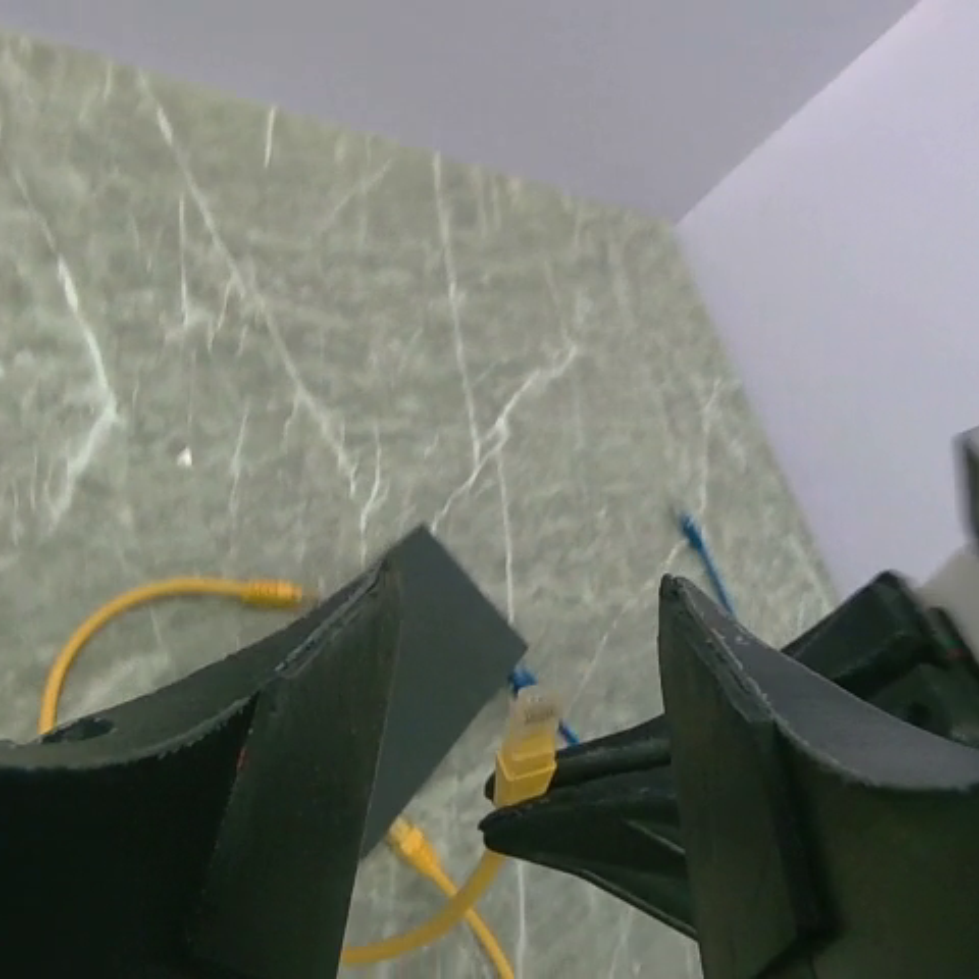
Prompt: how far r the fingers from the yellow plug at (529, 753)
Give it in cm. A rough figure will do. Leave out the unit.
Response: 6

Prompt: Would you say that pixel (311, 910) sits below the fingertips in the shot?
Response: yes

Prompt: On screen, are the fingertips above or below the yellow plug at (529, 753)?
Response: above

